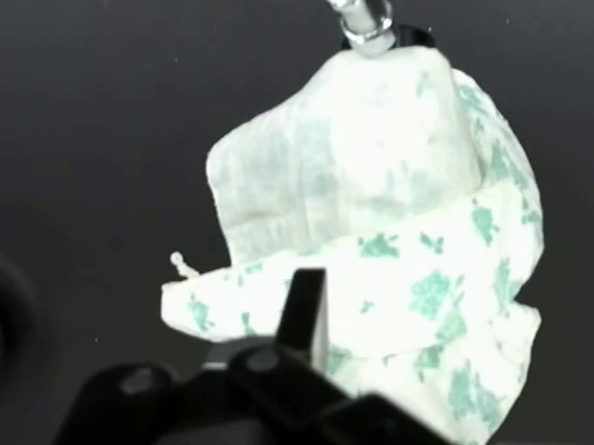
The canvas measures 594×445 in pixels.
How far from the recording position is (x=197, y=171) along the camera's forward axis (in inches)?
17.25

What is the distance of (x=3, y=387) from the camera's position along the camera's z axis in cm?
47.5

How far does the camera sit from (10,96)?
0.450m

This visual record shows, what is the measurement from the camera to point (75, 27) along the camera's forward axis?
0.438m

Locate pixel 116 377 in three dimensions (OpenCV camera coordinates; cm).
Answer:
(-2.7, 2.4, 11.1)

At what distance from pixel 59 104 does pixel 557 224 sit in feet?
1.012

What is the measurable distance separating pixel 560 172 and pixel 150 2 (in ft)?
0.865

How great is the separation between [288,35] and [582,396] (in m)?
0.285

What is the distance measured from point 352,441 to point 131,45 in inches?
15.14

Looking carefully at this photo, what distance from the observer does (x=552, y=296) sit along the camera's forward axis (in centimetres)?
41.5

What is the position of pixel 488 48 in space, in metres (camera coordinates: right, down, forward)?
(0.112, -0.102, 0.402)

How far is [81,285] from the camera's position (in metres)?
0.459

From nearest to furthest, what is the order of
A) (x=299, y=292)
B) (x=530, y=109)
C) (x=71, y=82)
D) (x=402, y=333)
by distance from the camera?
(x=299, y=292) → (x=402, y=333) → (x=530, y=109) → (x=71, y=82)

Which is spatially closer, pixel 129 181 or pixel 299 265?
pixel 299 265

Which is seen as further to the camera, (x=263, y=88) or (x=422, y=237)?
(x=263, y=88)

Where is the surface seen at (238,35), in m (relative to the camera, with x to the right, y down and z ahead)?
(-0.034, -0.110, 0.423)

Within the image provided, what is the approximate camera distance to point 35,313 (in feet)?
1.528

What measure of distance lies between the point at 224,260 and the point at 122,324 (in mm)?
77

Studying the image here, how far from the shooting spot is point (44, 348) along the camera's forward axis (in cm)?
46.8

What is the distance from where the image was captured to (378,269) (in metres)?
0.197

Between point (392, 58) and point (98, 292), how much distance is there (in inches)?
12.12

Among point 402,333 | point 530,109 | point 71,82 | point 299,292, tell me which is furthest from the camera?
point 71,82

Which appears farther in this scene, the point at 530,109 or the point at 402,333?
the point at 530,109
